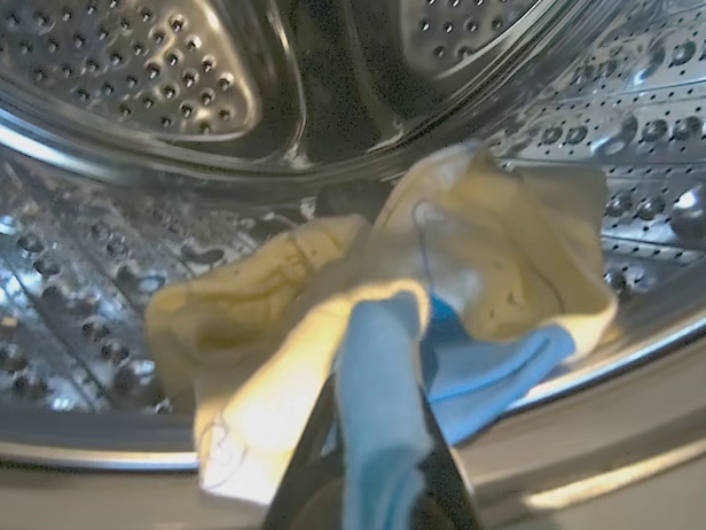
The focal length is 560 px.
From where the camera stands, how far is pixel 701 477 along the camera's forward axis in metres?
0.116

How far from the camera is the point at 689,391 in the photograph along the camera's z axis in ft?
0.430

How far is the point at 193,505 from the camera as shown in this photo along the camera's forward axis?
136mm

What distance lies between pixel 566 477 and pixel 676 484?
0.024 m

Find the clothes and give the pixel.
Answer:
[486, 246]

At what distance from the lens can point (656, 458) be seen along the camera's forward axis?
0.125 meters

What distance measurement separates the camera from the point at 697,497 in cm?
11.4

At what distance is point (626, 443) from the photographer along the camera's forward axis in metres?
0.131

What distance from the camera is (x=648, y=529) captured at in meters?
0.114

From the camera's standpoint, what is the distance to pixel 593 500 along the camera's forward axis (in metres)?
0.124

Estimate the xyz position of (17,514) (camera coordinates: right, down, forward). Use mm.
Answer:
(-73, 55, 120)

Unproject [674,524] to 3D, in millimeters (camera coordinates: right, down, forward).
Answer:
(68, 55, 112)
